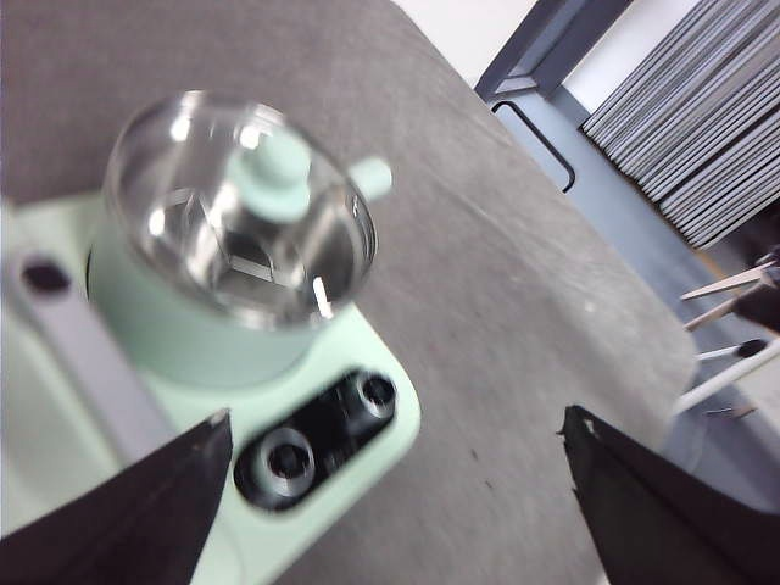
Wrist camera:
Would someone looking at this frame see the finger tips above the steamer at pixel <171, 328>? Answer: no
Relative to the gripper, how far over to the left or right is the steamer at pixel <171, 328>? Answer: 122 mm to the left
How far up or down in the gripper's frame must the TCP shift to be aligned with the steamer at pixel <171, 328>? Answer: 50 mm down
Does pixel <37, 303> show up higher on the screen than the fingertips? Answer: yes
